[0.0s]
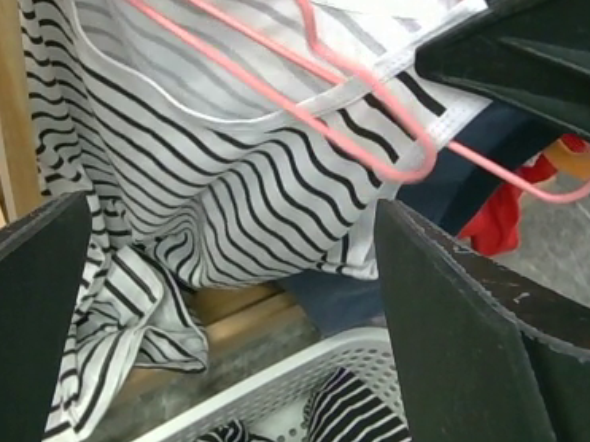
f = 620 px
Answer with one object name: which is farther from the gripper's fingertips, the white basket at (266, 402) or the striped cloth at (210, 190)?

white basket

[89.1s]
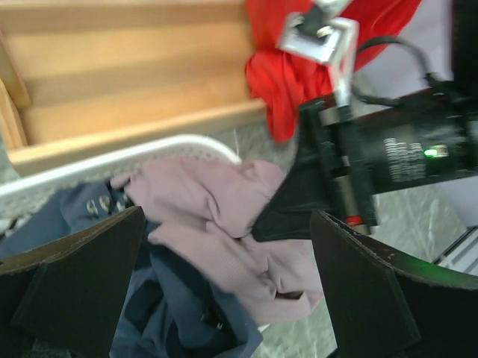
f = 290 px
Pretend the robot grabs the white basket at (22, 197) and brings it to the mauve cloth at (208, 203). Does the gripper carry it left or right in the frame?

right

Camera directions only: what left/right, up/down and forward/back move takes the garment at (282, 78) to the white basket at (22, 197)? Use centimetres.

left 27.9, down 17.2, back 16.1

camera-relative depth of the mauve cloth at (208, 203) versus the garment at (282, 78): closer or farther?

closer

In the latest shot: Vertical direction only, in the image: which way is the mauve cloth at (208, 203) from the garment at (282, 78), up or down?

down

